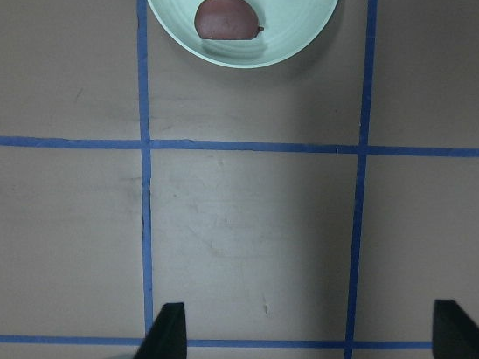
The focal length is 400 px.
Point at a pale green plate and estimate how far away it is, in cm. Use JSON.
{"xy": [293, 2], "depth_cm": 42.4}
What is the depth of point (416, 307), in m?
0.491
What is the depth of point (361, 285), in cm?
48.4
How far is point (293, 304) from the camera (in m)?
0.486
